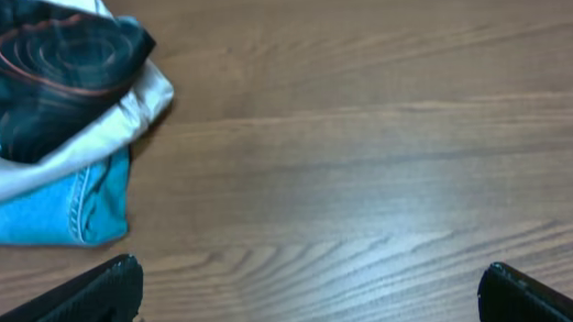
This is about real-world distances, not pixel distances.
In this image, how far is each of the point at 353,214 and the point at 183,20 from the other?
38.1 cm

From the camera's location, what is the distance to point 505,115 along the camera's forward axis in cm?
41.1

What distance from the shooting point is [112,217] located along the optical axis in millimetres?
379

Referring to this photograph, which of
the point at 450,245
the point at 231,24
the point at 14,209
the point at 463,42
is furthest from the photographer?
the point at 231,24

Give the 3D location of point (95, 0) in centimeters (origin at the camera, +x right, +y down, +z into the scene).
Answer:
(-22.5, -19.0, 43.1)

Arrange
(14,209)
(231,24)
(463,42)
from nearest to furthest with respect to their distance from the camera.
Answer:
(14,209) < (463,42) < (231,24)

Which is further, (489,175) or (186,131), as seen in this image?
(186,131)

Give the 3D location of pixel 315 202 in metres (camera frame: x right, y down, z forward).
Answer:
(0.032, 0.045, 0.388)

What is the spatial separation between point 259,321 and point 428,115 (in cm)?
29.6

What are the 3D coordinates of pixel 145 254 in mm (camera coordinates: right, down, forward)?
(-144, 96, 381)

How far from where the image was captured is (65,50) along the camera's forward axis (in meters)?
0.354

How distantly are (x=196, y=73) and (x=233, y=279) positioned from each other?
27.4 centimetres

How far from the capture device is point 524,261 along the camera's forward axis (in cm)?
33.9

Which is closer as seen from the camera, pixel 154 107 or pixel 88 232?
pixel 88 232

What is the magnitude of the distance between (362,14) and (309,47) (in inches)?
3.90

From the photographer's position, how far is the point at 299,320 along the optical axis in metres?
0.339

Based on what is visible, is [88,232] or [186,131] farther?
[186,131]

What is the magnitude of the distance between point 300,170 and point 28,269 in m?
0.298

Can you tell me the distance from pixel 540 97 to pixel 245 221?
1.276ft

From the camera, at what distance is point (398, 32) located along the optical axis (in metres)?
0.485

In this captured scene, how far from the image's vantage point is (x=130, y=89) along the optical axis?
0.393m

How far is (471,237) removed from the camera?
35.4 cm

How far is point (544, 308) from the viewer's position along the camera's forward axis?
67mm
